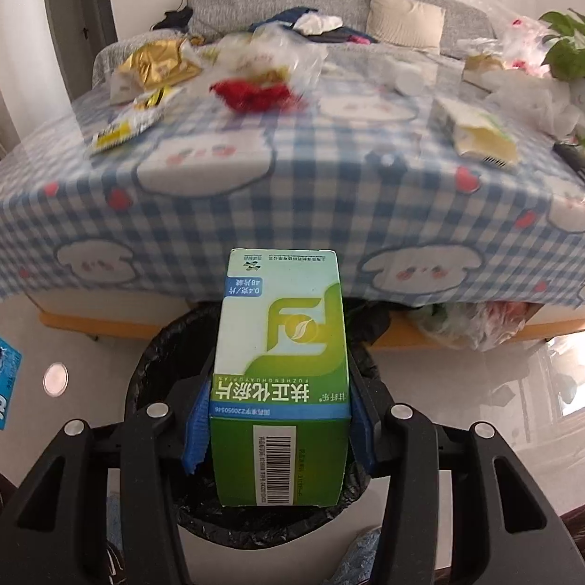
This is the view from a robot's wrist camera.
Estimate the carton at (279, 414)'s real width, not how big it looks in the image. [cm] 4.7 cm
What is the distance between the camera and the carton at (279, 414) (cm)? 8.9 cm
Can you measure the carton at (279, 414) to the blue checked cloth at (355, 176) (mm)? 153 mm
